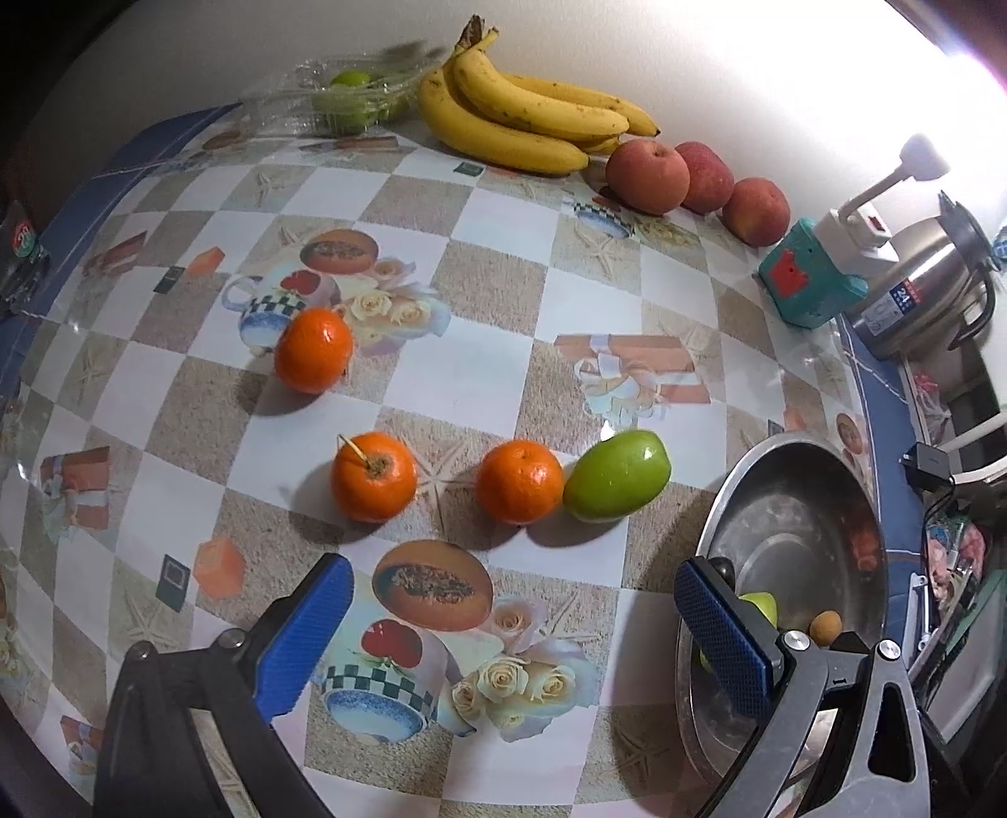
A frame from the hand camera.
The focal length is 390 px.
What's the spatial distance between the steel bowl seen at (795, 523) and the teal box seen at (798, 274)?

around 0.222 m

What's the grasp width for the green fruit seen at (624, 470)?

around 0.035 m

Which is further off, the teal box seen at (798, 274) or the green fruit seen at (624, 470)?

the teal box

